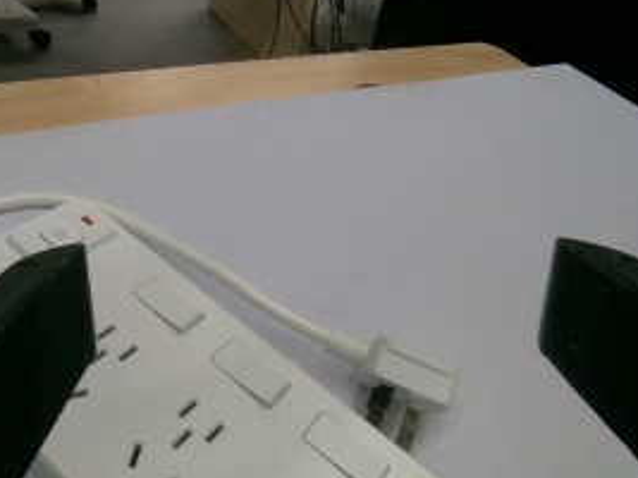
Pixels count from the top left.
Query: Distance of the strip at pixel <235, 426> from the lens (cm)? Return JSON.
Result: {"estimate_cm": 18}
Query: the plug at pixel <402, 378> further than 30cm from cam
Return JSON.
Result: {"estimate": false}
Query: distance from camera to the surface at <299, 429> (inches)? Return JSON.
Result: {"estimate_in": 7}
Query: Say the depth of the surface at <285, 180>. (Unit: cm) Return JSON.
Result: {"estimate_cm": 33}
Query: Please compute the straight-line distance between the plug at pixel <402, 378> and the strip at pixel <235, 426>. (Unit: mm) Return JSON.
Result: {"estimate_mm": 67}
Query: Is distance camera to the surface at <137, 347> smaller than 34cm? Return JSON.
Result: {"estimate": true}
